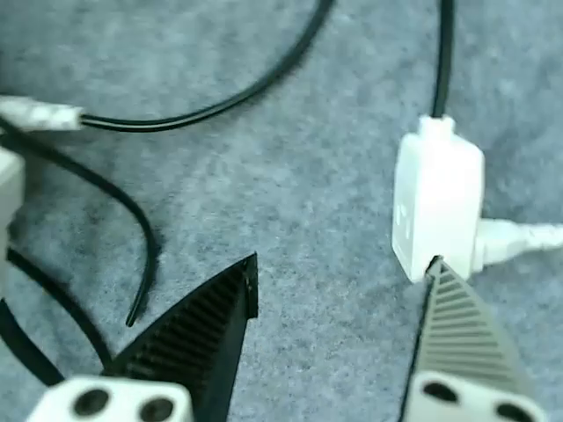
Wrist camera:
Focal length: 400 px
Give an estimate of the distance between the white block located at [437, 207] and the spot at pixel [369, 283].

5.5 centimetres

I'm trying to figure out how much farther back the spot at pixel [265, 308] is than the white block located at [437, 207]. Any idea?

5.1 centimetres

Identify whichever of the spot at pixel [536, 271] and the spot at pixel [376, 112] lies farther from the camera.

The spot at pixel [536, 271]

Depth to the spot at pixel [196, 248], please.

16.4 centimetres

Could you figure out which of the spot at pixel [369, 283] and the spot at pixel [409, 24] is farther away?

The spot at pixel [369, 283]

